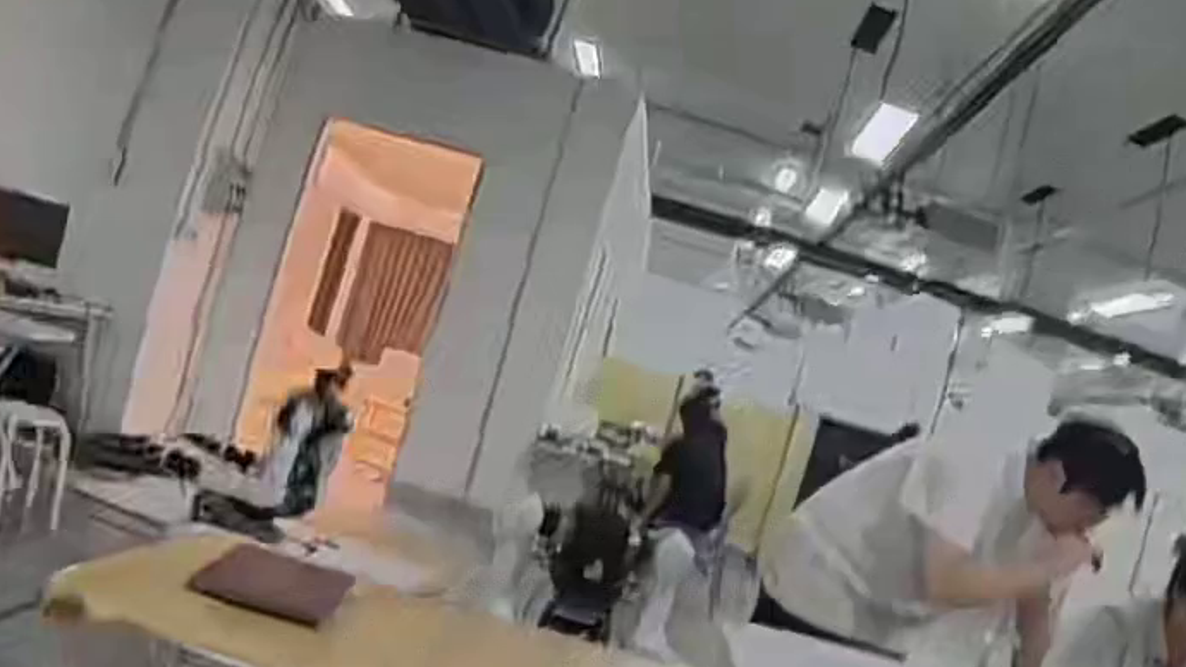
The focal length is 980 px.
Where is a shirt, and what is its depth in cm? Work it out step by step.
Position in the image: (849, 547)
Edge pixels: (764, 579), (1031, 514)
Span in pixels = √((1031 − 764)² + (579 − 514)²) = 275 px
Real span ≈ 63.6 cm
Distance from the camera = focal length × real span ÷ span in pixels = 980 × 63.6 ÷ 275 = 226.6 cm
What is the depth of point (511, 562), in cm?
264.9
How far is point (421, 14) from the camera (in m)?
5.904
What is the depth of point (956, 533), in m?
2.040
